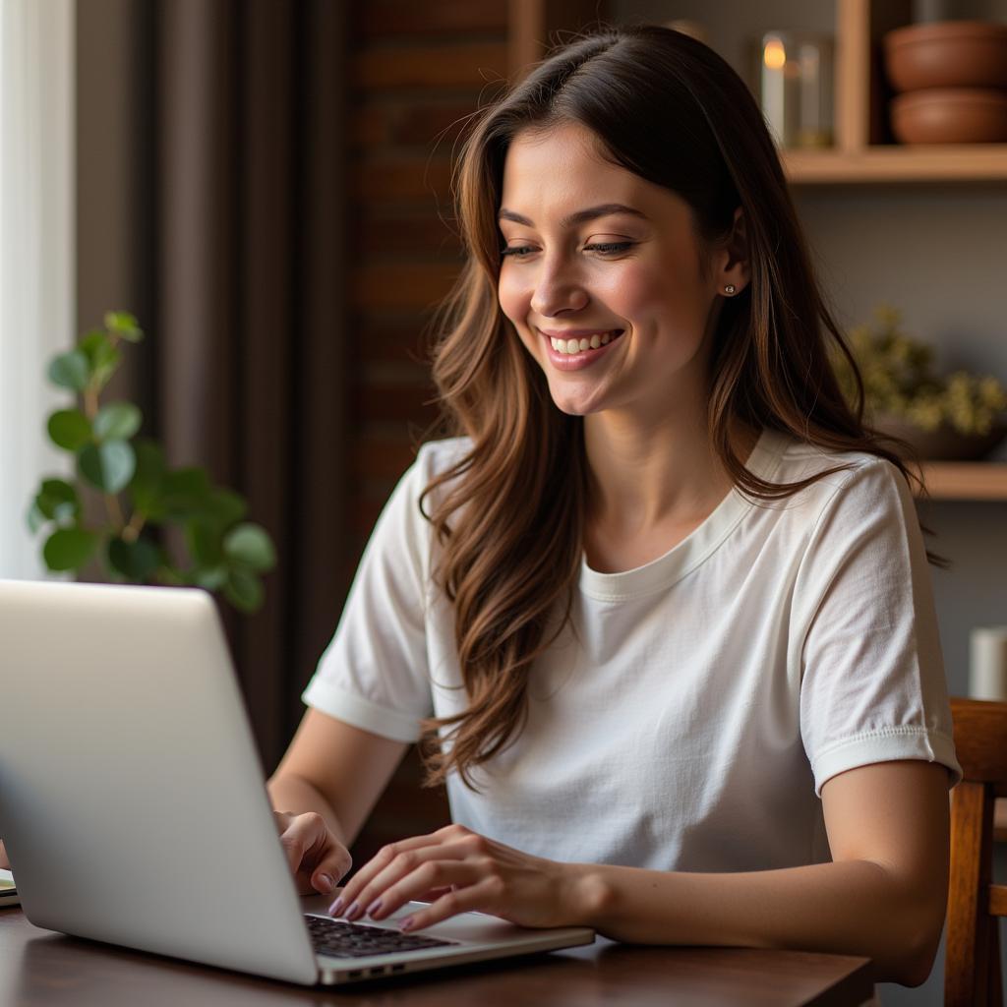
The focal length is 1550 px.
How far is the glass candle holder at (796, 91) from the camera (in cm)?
273.4
